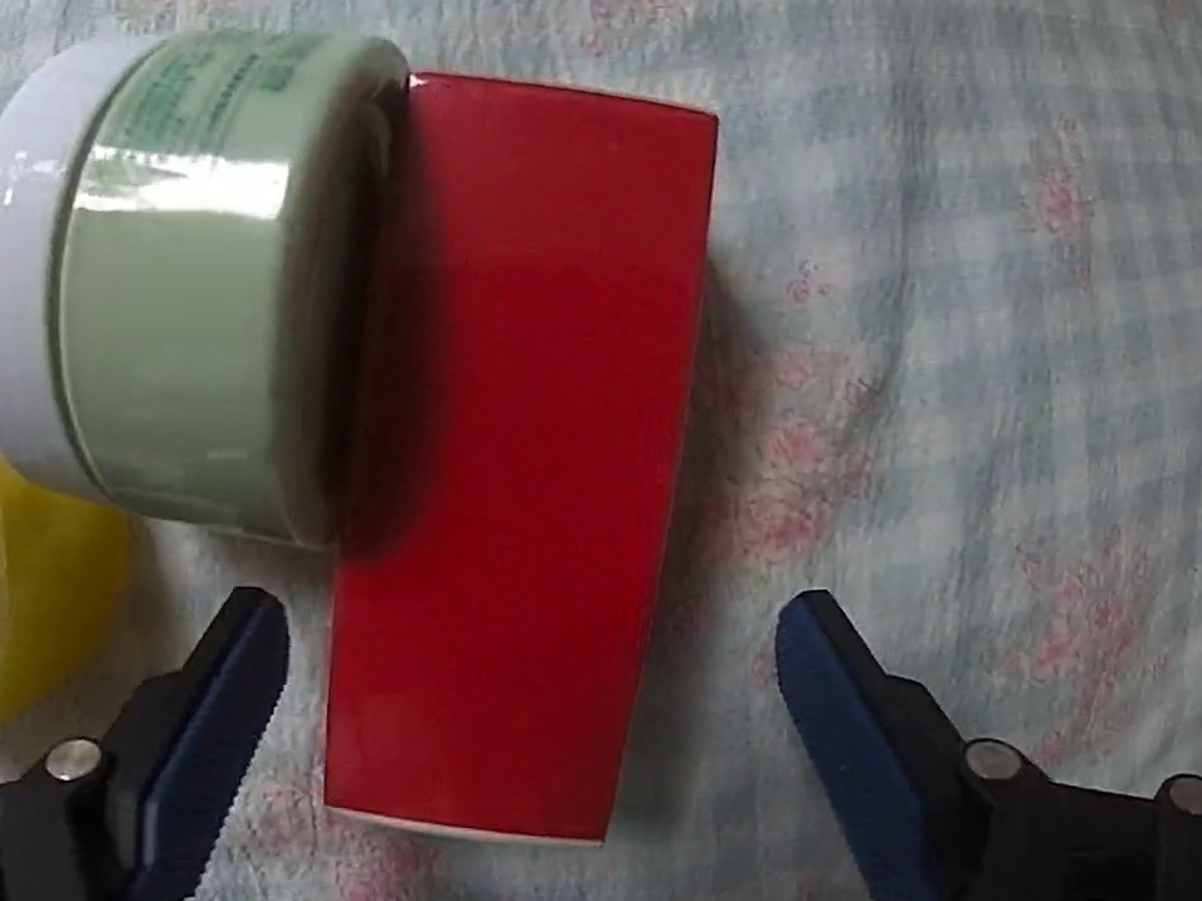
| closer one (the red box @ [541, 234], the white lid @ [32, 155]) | the white lid |
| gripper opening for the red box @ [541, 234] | 4.0 centimeters |
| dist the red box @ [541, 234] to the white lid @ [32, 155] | 6.1 centimeters |
